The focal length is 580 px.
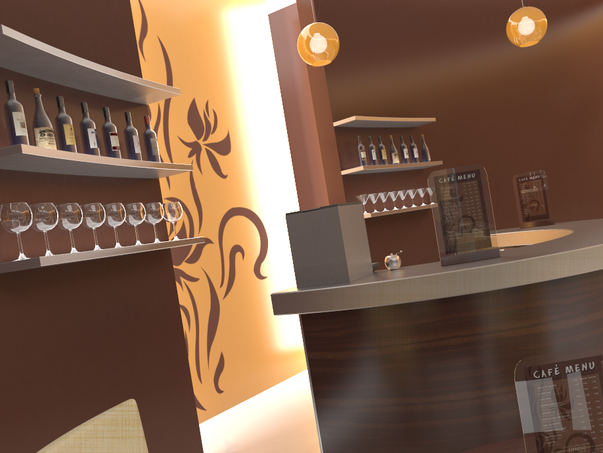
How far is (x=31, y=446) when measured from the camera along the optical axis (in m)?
2.29

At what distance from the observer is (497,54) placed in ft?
22.8

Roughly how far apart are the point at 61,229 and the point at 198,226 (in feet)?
6.95

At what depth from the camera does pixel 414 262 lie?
591 centimetres

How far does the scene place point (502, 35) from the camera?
7.00m

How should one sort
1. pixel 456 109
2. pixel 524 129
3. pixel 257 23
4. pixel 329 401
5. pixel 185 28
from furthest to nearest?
1. pixel 524 129
2. pixel 456 109
3. pixel 257 23
4. pixel 185 28
5. pixel 329 401

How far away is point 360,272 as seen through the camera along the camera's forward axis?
8.48ft

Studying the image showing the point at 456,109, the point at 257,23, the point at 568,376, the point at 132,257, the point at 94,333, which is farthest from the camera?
the point at 456,109

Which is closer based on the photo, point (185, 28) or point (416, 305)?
point (416, 305)

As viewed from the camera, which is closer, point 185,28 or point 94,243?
point 94,243

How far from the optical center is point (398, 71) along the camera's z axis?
6081 mm

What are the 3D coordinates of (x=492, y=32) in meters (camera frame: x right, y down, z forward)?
(2.27, -2.29, 6.94)

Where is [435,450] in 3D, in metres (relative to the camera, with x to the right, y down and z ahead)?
(0.54, 0.90, 2.35)

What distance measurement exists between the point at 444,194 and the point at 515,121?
4973 millimetres

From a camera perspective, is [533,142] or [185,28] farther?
[533,142]

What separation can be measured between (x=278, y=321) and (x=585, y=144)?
15.3 ft

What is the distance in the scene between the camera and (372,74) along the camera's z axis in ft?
19.1

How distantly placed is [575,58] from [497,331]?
247 inches

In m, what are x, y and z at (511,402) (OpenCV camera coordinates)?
(0.84, 0.70, 2.33)

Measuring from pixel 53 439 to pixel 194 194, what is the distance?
8.71 ft

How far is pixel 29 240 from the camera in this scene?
2474mm

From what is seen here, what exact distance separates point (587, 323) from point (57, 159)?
2.27 m

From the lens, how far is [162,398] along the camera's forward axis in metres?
3.21
